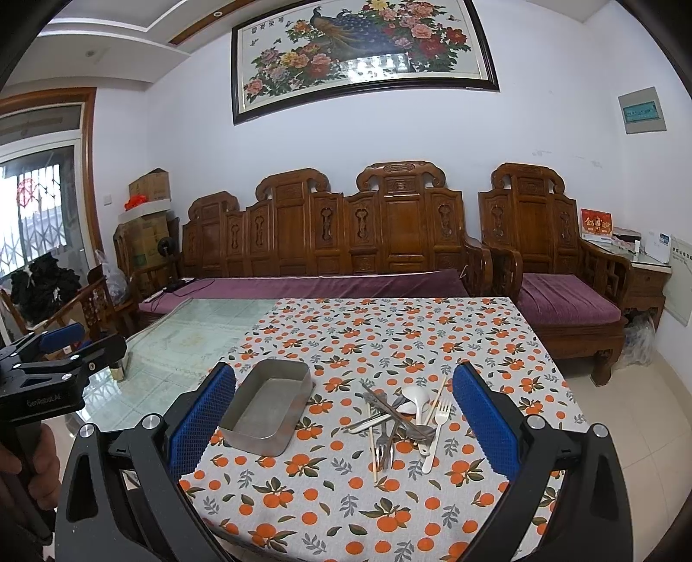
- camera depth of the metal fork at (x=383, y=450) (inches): 14
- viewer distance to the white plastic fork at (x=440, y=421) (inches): 16
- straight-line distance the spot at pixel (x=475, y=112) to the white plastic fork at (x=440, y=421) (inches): 65
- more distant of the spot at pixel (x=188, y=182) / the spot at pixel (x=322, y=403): spot at pixel (x=188, y=182)
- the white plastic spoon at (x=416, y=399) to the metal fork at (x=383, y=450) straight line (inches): 5
